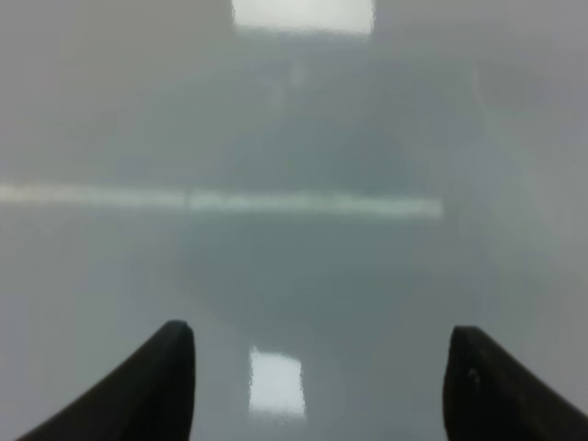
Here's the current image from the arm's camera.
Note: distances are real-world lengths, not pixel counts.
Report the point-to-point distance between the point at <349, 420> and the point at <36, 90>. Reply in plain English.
Estimated: 18.5 centimeters.

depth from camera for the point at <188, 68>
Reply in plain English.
Looks like 22.2 centimeters.

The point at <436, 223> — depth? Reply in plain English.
22.6 centimeters, roughly.

